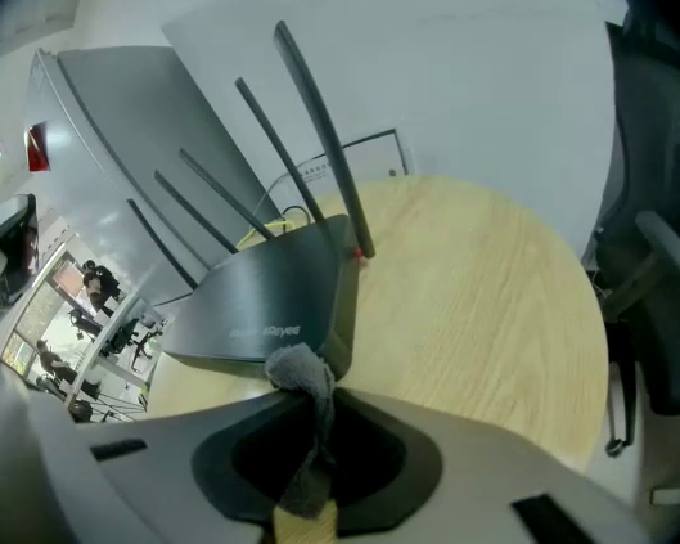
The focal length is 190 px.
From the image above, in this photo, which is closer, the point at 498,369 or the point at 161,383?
the point at 498,369

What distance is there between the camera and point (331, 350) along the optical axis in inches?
4.40

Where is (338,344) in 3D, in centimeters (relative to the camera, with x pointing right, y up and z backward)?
(0.0, -4.7, -12.0)

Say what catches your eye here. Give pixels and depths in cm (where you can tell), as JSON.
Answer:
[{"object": "black office chair", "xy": [674, 284]}, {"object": "small grey cloth", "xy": [302, 376], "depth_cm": 9.2}]

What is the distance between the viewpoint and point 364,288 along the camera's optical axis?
7.37 inches

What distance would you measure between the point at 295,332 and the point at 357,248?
0.375 feet

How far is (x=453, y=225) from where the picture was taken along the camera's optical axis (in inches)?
8.08

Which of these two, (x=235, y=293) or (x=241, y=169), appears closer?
(x=235, y=293)

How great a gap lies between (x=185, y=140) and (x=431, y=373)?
2.584 feet

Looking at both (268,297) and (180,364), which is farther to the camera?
(180,364)

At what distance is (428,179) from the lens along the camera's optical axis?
1.025 ft

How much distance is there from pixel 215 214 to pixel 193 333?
498 millimetres

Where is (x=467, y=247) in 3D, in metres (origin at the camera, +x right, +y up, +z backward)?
(0.126, 0.026, -0.175)

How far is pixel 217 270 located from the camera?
0.875 feet

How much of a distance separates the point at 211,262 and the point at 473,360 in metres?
0.597

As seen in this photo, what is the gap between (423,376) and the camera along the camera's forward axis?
112mm

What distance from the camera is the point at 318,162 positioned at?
1.466ft

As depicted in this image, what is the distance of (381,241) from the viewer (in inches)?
9.20
